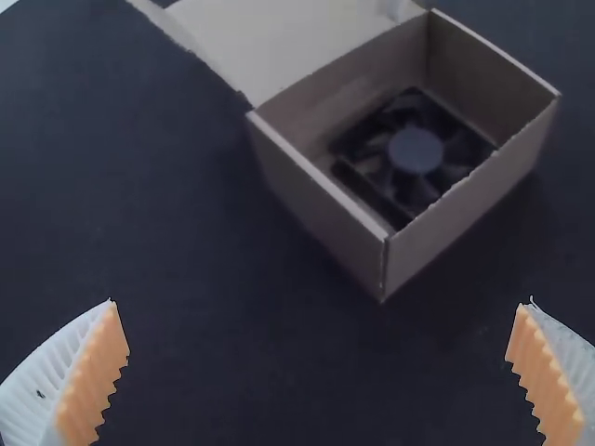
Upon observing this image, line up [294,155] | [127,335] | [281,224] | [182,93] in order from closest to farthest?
[294,155], [127,335], [281,224], [182,93]

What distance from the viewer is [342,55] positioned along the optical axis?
338 millimetres

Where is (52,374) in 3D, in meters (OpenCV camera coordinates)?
(-0.061, 0.032, 0.097)

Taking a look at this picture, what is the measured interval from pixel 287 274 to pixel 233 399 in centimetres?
9.6

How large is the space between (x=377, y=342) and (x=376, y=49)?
0.685 feet

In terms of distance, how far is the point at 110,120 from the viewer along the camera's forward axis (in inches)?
17.85

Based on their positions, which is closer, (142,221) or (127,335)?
(127,335)

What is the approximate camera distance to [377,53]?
14.26 inches

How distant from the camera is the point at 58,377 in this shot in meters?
0.097

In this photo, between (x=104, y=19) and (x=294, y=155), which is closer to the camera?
(x=294, y=155)

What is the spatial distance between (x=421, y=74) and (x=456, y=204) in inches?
6.75

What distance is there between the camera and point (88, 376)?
0.105 meters

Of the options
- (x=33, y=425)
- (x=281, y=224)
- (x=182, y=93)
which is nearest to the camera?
(x=33, y=425)

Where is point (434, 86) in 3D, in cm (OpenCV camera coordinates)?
(9.9, -12.7, 42.3)

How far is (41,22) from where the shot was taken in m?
0.591

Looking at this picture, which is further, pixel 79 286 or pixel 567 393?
pixel 79 286

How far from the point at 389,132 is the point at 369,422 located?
0.723 ft

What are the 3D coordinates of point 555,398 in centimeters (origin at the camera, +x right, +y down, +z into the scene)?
(5.3, 3.7, 9.8)

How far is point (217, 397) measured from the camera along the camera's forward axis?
1.034 ft

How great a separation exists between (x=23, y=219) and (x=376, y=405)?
349 millimetres

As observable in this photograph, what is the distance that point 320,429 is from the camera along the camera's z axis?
0.300 meters

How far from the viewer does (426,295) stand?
13.36 inches

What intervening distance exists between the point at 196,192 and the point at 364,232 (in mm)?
176
